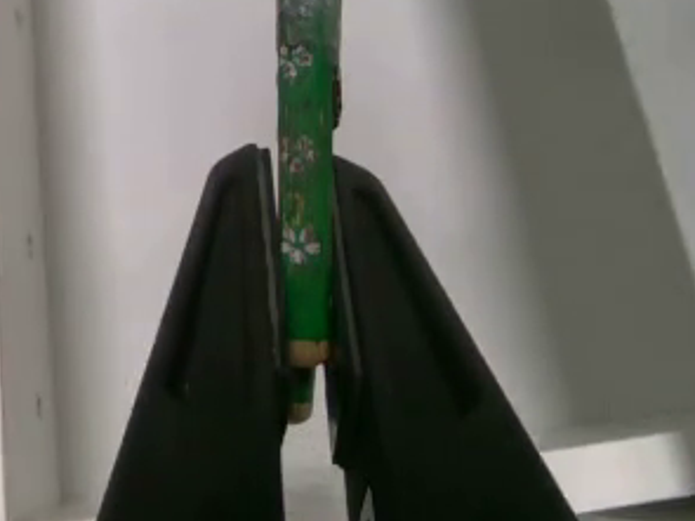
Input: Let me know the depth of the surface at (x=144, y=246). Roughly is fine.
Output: 14 inches.
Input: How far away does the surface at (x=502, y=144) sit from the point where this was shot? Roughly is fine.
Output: 16 inches.
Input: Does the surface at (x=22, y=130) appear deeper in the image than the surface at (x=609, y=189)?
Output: Nope.
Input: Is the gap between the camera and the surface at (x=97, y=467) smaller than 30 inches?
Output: Yep.
